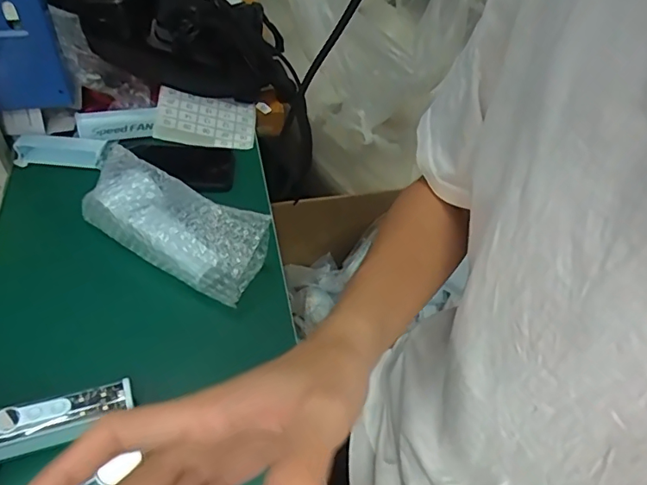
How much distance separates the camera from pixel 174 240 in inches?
18.79

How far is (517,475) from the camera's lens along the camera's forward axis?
29.9 cm

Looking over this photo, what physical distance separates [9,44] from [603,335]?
581 millimetres

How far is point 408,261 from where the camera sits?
36.0cm

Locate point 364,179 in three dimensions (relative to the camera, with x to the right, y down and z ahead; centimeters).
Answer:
(10.5, -16.2, 128.0)

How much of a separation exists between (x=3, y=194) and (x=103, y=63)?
193 millimetres

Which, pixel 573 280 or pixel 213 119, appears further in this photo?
pixel 213 119

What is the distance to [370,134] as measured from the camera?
0.930 m

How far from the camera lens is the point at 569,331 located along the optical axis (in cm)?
24.9

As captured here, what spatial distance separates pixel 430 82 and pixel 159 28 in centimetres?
41.7

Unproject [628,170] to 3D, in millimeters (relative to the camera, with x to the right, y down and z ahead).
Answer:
(131, -31, 215)

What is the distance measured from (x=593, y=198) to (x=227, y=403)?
19.0 cm

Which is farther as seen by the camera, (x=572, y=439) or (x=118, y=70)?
(x=118, y=70)

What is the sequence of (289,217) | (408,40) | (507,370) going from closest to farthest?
1. (507,370)
2. (408,40)
3. (289,217)

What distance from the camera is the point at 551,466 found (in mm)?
272

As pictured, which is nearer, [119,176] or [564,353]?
[564,353]

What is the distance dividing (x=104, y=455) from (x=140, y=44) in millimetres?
580

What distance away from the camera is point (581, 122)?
23.7 cm

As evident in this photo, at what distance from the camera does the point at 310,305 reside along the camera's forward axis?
1.059m

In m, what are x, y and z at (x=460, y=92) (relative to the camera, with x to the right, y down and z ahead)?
(0.104, -0.113, 0.379)

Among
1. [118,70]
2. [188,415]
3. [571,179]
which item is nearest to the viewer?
[188,415]

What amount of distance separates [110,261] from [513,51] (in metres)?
0.483

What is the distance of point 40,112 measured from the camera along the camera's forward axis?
0.592 metres
